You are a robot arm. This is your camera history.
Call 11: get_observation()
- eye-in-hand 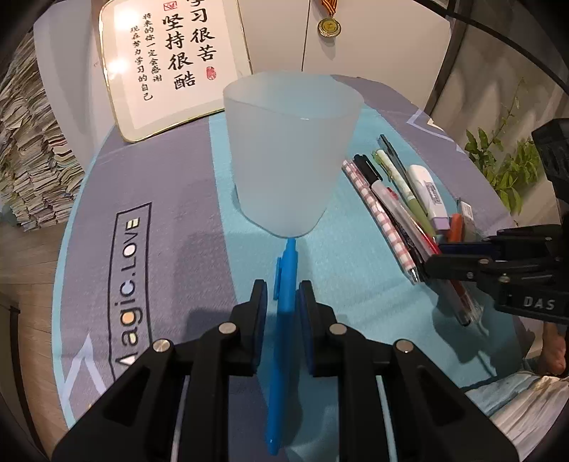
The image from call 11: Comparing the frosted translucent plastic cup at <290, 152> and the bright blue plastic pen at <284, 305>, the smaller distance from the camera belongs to the frosted translucent plastic cup.
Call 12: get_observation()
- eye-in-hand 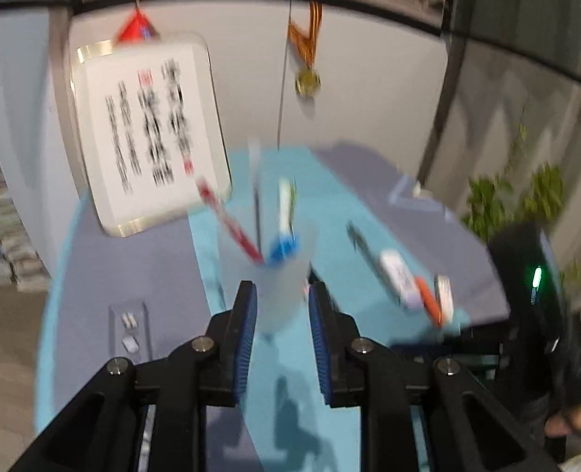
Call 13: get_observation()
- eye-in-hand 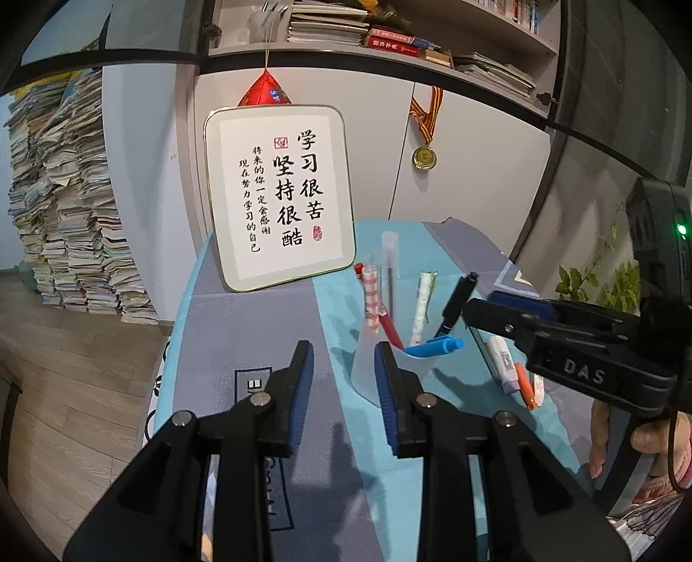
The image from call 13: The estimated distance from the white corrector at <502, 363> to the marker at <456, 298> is 15.5 cm.
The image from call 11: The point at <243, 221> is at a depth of 16.3 cm.
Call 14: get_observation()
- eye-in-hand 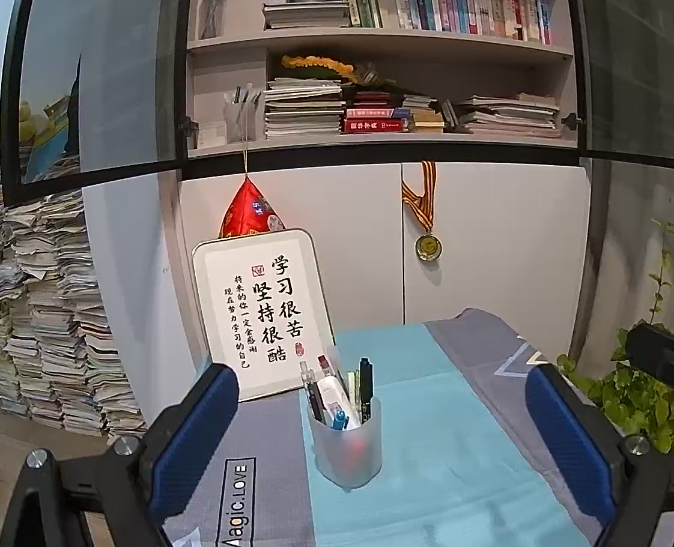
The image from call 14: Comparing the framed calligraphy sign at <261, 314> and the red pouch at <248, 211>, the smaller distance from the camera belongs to the framed calligraphy sign.
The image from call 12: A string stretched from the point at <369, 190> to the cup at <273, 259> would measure 32.8 cm.
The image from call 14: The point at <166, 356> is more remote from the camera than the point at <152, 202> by 12.2 cm.
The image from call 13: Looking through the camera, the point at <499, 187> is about 70.2 cm away.
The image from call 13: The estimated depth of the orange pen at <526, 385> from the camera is 24.6 cm.
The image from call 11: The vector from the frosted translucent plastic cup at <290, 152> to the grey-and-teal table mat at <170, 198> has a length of 12.7 cm.
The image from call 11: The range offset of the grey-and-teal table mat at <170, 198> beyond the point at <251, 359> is 10.2 cm.
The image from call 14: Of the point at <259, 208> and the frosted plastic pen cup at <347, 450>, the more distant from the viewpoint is the point at <259, 208>.
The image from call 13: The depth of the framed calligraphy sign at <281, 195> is 32.0 cm.
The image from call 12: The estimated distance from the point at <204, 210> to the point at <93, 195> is 15.4 cm.
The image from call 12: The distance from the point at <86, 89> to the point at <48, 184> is 44.5 cm.
